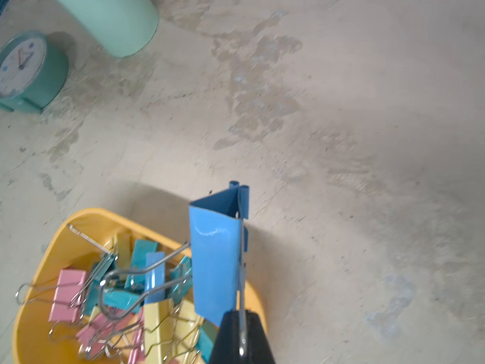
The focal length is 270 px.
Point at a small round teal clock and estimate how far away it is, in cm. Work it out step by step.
Position in the image: (28, 70)
Opposite edges: (7, 110), (46, 39)
Apparent span = √((46 - 7)² + (110 - 39)²) = 81 px
Physical span ≈ 12.5 cm
Depth = focal length · physical span / apparent span = 270 · 12.5 / 81 = 41.7 cm
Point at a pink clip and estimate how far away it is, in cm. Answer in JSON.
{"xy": [71, 281], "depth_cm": 29.5}
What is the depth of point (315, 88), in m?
0.333
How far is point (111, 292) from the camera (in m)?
0.290
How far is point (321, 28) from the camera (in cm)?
35.5
